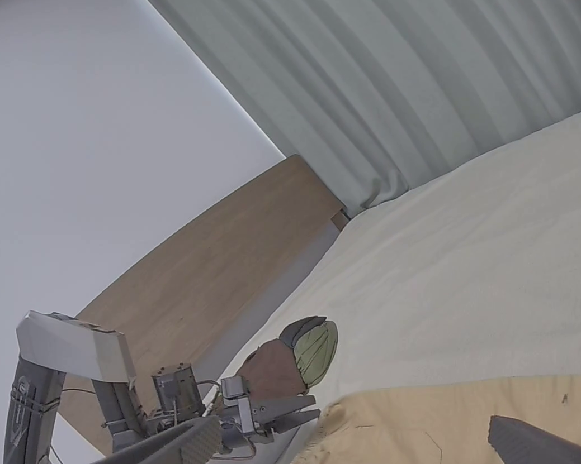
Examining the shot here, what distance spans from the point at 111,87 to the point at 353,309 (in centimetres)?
146.2

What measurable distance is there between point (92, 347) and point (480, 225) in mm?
739

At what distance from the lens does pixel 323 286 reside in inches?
37.57

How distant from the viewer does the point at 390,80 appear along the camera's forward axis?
3.503ft

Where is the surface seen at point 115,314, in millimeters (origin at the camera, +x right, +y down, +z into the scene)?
(-597, 254, 900)

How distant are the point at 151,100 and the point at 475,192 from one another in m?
1.444

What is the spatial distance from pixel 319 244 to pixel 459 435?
1.217 meters

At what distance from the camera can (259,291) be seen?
1.173 meters

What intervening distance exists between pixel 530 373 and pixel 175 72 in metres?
1.827

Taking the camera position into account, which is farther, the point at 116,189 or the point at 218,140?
the point at 218,140

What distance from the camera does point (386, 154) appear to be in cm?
129.6

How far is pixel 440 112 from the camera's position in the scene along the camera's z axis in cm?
102.4

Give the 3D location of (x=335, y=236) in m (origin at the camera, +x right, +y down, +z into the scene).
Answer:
(0.231, 0.021, 1.492)

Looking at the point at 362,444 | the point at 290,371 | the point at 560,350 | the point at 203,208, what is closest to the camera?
the point at 560,350

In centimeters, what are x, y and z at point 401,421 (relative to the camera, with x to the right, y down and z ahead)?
(11.6, 21.0, 26.1)

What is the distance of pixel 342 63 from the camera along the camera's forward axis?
1.166m

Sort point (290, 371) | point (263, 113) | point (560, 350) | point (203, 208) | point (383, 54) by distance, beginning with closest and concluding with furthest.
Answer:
point (560, 350), point (290, 371), point (383, 54), point (203, 208), point (263, 113)

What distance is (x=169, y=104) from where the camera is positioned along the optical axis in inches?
54.20

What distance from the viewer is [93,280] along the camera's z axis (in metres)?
0.951

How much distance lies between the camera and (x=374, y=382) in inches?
15.77

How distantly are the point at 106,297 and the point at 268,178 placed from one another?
2.817 feet

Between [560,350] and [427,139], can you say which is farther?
[427,139]
